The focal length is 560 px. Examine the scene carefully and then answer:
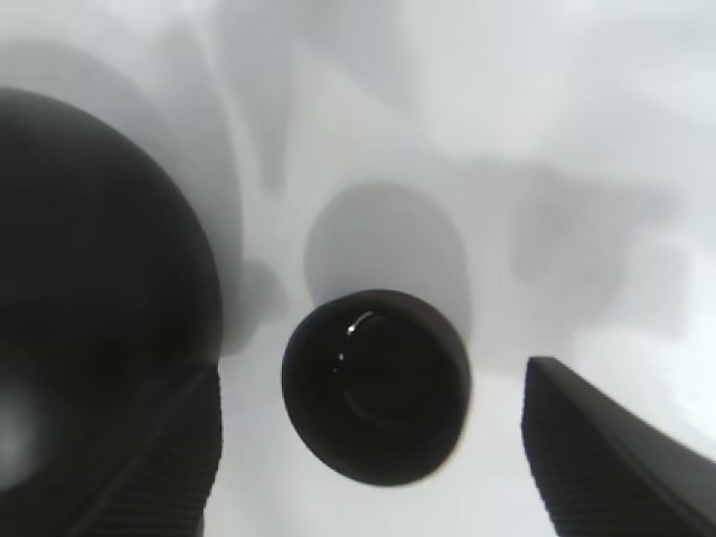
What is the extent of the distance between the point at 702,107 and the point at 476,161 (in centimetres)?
5.8

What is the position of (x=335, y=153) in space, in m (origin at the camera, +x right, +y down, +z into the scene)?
(-0.008, -0.031, 0.181)

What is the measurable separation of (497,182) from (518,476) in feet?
0.298

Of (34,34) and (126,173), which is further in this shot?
(34,34)

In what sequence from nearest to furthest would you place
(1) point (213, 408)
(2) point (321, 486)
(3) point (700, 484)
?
(3) point (700, 484)
(1) point (213, 408)
(2) point (321, 486)

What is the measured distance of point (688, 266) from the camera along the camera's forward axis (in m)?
0.151

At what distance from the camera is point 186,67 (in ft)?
0.640

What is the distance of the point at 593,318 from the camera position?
0.528 ft

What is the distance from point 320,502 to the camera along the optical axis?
0.659ft

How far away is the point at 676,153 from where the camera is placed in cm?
14.8

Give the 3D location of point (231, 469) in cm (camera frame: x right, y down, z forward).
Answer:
(-4.8, 8.3, 21.2)

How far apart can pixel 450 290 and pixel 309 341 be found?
46 millimetres

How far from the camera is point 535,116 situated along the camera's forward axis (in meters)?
0.159

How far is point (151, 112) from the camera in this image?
0.664 ft

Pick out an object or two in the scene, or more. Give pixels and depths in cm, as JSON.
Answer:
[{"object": "teacup", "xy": [375, 386], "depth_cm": 17.4}, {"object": "kettle", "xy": [91, 291], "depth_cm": 14.2}]

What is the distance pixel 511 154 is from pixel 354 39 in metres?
0.060

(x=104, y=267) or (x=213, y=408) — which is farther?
(x=104, y=267)

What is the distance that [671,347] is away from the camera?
155mm
